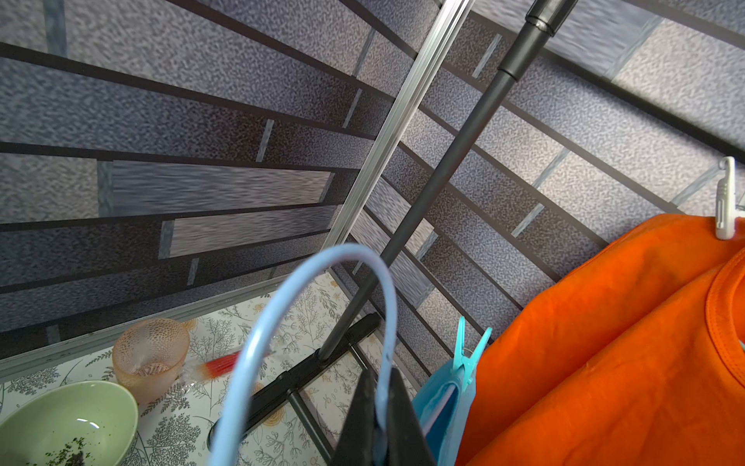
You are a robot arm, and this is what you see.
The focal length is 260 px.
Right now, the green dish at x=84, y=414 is 17.6 inches from the gripper tips.
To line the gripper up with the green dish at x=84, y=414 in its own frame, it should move 14.0 inches left and 9.5 inches down.
